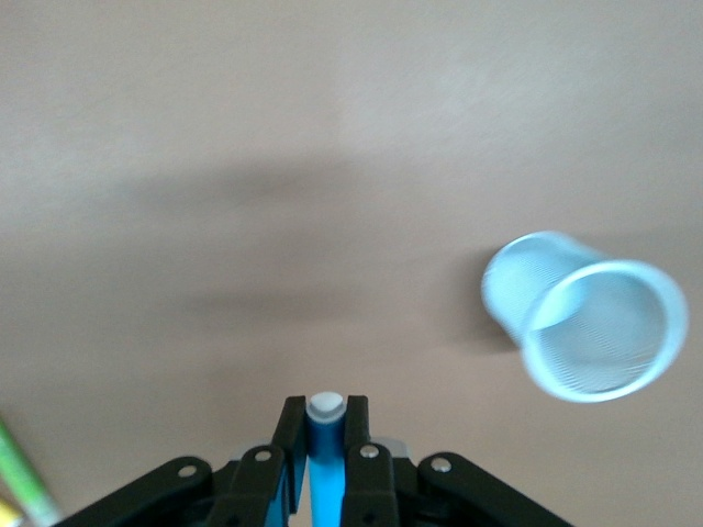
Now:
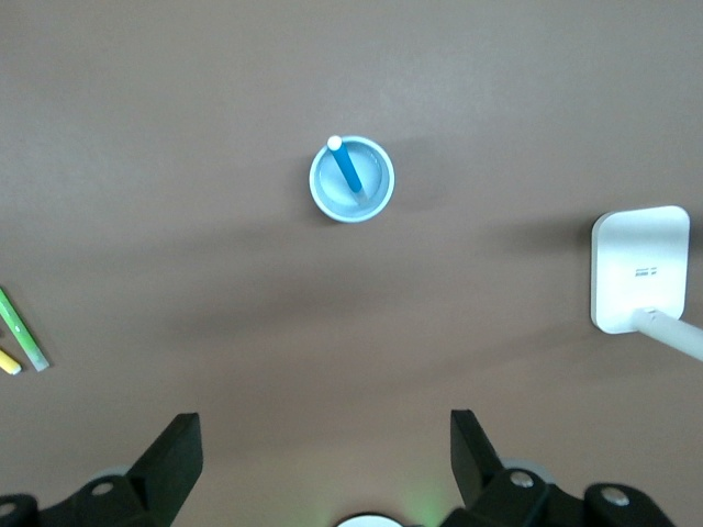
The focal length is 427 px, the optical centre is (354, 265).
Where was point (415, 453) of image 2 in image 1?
out of view
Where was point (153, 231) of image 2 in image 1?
[219, 348]
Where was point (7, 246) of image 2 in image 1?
[0, 357]
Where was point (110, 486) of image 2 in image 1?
on the gripper
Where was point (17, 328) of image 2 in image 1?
[12, 472]
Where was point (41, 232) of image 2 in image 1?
[51, 340]
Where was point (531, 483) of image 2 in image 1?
on the gripper
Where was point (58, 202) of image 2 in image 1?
[78, 300]
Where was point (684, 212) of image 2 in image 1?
out of view
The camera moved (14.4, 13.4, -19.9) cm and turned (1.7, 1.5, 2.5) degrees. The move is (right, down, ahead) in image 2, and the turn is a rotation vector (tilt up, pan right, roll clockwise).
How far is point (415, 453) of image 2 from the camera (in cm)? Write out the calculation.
In image 1: out of view, so can't triangulate
Estimated depth ≈ 64.7 cm
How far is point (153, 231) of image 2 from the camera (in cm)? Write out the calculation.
In image 1: (219, 348)
Lens distortion: small
With the camera's turn undone = (219, 348) rotated by (-1.7, -1.5, -2.5) degrees = (210, 368)
Disparity in y = 368 − 231 = 137 px
Pixels from centre = 368 − 265 = 103 px
Depth = (focal length × move down − pixels from centre × move ahead) / disparity = (427 × 13.4 − 103 × (-19.9)) / 137 = (5721.8 − (-2049.7)) / 137 = 7771.5 / 137 = 56.7 cm
